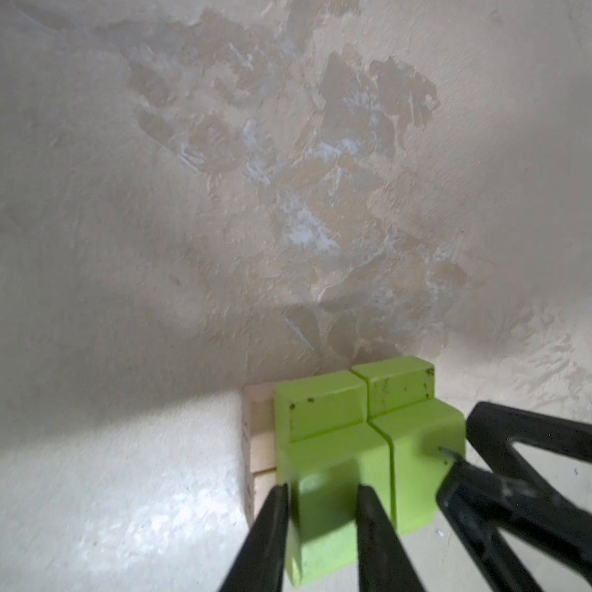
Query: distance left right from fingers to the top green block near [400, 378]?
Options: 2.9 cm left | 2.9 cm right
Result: 2.9 cm right
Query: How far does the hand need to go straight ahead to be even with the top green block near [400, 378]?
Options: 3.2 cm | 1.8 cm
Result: 3.2 cm
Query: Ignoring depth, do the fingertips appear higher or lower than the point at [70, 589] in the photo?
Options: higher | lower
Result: higher
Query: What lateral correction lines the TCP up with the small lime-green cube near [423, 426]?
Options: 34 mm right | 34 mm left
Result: 34 mm right
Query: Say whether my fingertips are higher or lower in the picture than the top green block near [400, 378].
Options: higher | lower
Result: lower
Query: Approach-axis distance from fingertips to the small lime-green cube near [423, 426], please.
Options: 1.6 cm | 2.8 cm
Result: 1.6 cm
